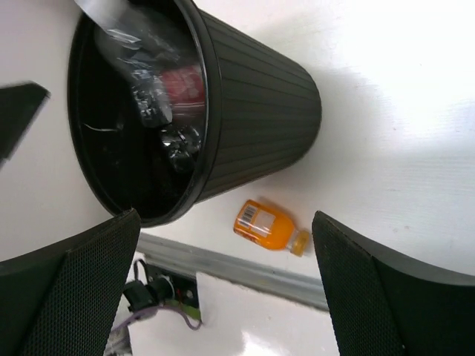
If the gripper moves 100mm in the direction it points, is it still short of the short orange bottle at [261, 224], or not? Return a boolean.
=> true
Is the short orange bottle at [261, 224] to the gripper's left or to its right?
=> The answer is right.
